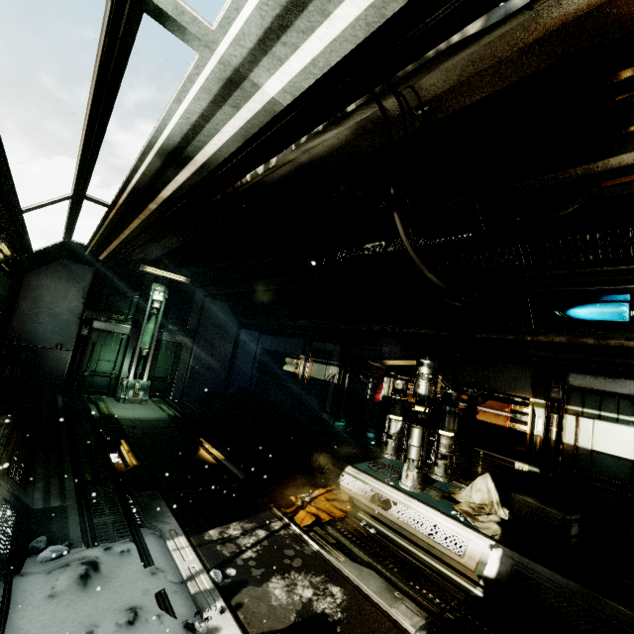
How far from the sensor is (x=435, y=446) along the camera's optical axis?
216 inches

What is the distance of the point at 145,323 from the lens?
1072 centimetres

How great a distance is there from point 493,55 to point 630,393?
18.5 feet

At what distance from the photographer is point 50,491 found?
4.45 metres

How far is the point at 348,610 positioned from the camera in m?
3.30

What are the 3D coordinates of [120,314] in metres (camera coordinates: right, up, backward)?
(-6.63, 0.08, -10.70)

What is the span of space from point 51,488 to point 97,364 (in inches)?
266

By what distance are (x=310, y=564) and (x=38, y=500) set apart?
3672mm

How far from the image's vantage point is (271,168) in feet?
12.3

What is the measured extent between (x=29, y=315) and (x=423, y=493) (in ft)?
37.2

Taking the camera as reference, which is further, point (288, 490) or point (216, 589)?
point (288, 490)

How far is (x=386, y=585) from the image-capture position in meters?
3.72

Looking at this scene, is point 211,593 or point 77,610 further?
point 211,593

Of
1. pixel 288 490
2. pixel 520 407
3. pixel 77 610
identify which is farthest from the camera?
pixel 520 407

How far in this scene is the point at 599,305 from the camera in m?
4.82

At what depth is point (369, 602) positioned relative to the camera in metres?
3.46

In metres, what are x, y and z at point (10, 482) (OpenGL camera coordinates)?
(-3.84, -2.08, -3.97)

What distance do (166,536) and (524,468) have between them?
19.7 ft

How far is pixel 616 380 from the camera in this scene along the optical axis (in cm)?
519

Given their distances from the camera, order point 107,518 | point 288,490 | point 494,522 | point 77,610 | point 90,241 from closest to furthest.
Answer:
1. point 77,610
2. point 107,518
3. point 494,522
4. point 288,490
5. point 90,241

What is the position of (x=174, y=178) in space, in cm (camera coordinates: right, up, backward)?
(-148, 144, -329)

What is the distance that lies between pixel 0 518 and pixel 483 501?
6651mm

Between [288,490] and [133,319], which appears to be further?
[133,319]
